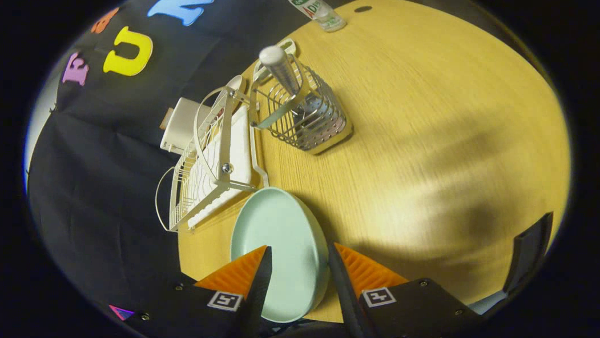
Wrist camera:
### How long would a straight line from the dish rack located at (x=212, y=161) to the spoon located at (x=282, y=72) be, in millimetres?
437 millimetres

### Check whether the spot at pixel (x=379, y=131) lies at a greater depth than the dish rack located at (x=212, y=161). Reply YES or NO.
NO

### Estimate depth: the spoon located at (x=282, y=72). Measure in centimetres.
10.8 centimetres

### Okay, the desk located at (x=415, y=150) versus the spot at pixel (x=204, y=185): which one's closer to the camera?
The desk located at (x=415, y=150)

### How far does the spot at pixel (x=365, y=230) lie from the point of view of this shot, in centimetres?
16.3 centimetres

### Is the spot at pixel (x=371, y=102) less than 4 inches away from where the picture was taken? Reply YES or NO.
NO

